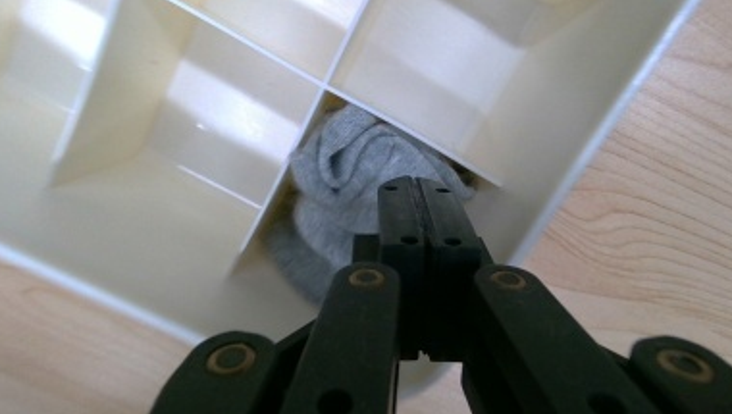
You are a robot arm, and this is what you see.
From where the picture was taken, the spot at pixel [461, 243] is about 3.1 inches away.
The distance from the spot at pixel [731, 258] to the spot at pixel [411, 272] is 7.1 inches.
The spot at pixel [411, 272] has a depth from the camera of 3.1 inches.
Looking through the camera, the spot at pixel [731, 258] is about 6.9 inches away.
In this photo, of the spot at pixel [74, 301] and the spot at pixel [234, 257], the one closer to the camera is the spot at pixel [234, 257].
In terms of distance to the camera, between the spot at pixel [26, 156] and the spot at pixel [156, 141] the larger belongs to the spot at pixel [156, 141].
